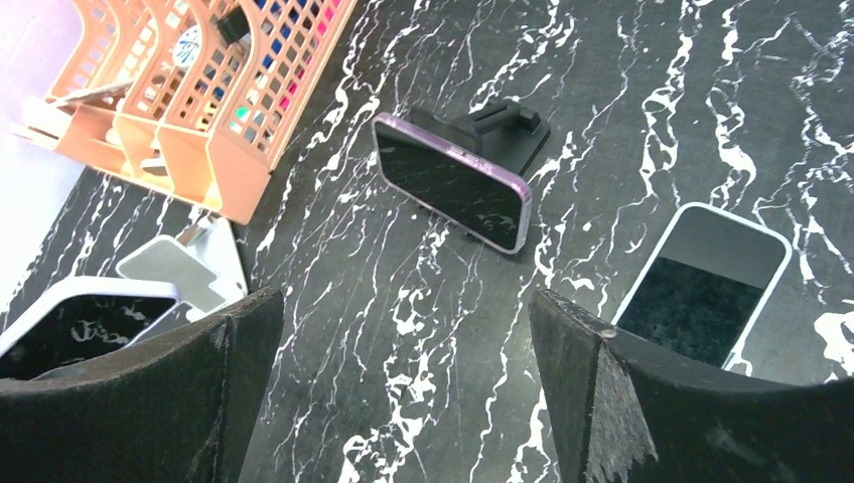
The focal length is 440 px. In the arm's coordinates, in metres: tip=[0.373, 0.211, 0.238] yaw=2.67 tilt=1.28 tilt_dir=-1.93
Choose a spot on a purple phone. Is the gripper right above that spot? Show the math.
Purple phone: pixel (451, 181)
Spot straight below the gripper: (517, 367)
Error right in the image ≈ -0.027 m
Error up in the image ≈ 0.134 m
Image right, in the arm's axes = (cos(yaw), sin(yaw)) = (cos(2.67), sin(2.67)) = (-0.891, 0.454)
Image up, in the arm's axes = (-sin(yaw), cos(yaw)) = (-0.454, -0.891)
Move = error right · image right + error up · image up = -0.027 · (-0.891, 0.454) + 0.134 · (-0.454, -0.891) = (-0.037, -0.132) m
New position = tip + move = (0.373, 0.211) + (-0.037, -0.132) = (0.336, 0.079) m
Length of the move = √((-0.037)² + (-0.132)²) = 0.137 m
Lined up (within 0.02 m)? 0.137 ≥ 0.02, so no
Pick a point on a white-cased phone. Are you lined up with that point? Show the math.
White-cased phone: pixel (705, 282)
Spot straight below the gripper: (517, 367)
Error right in the image ≈ 0.142 m
Error up in the image ≈ 0.052 m
Image right, in the arm's axes = (cos(yaw), sin(yaw)) = (cos(2.67), sin(2.67)) = (-0.891, 0.454)
Image up, in the arm's axes = (-sin(yaw), cos(yaw)) = (-0.454, -0.891)
Move = error right · image right + error up · image up = 0.142 · (-0.891, 0.454) + 0.052 · (-0.454, -0.891) = (-0.150, 0.018) m
New position = tip + move = (0.373, 0.211) + (-0.150, 0.018) = (0.223, 0.229) m
Length of the move = √((-0.150)² + 0.018²) = 0.151 m
Lined up (within 0.02 m)? 0.151 ≥ 0.02, so no
